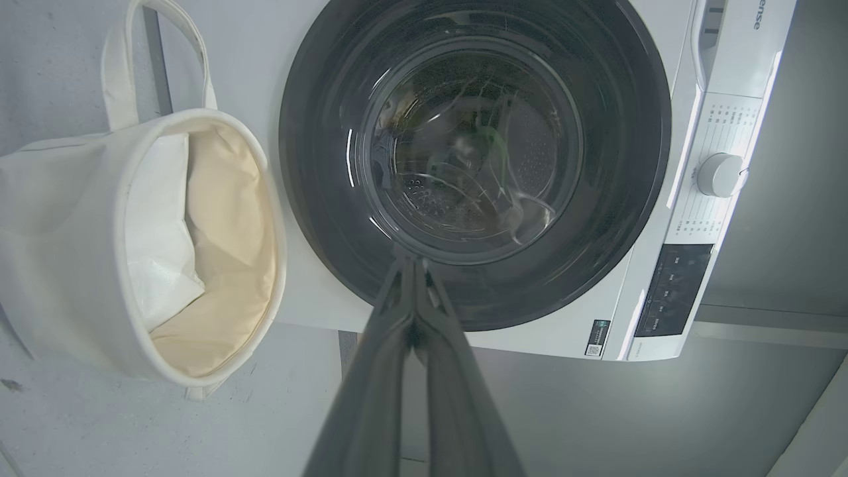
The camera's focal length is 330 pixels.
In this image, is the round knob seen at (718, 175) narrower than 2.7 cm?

No.

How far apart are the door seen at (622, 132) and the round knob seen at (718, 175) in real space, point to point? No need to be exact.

Best guess: 14 cm.

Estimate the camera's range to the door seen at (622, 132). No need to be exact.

39 cm, roughly.

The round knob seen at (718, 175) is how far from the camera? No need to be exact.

The round knob seen at (718, 175) sits about 40 cm away.

